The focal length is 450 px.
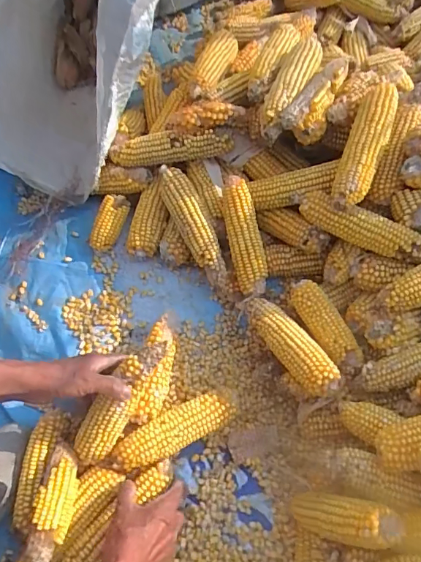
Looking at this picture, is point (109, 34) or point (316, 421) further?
point (316, 421)

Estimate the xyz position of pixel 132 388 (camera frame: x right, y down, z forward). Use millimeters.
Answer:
(-90, 125, 521)

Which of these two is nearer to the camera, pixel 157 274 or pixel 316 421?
pixel 316 421

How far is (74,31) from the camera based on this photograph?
2.638 feet

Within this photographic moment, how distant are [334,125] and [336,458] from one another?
0.411 meters

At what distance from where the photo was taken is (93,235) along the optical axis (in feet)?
2.163

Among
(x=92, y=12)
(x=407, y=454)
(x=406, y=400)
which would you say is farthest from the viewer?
(x=92, y=12)

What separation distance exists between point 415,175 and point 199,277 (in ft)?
1.014

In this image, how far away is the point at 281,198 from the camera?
60.6cm

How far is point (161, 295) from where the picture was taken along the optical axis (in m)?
0.653

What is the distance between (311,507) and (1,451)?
1.240 ft

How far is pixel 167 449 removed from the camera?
544 millimetres

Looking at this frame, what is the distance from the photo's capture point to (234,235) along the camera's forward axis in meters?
0.598

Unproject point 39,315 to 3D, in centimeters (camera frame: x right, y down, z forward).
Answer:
(-24.4, 5.0, 64.5)

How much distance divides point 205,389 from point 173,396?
0.141 feet

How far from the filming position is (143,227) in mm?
644

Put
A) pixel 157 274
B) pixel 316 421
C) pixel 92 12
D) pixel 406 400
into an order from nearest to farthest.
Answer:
pixel 406 400 → pixel 316 421 → pixel 157 274 → pixel 92 12

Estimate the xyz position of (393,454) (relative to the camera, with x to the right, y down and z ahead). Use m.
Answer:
(0.183, 0.173, 0.451)

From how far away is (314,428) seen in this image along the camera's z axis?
57.1 centimetres

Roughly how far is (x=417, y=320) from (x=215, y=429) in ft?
0.914

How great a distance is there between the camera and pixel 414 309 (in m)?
0.524

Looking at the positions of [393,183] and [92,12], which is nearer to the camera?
[393,183]

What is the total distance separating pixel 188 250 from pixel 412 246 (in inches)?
11.41
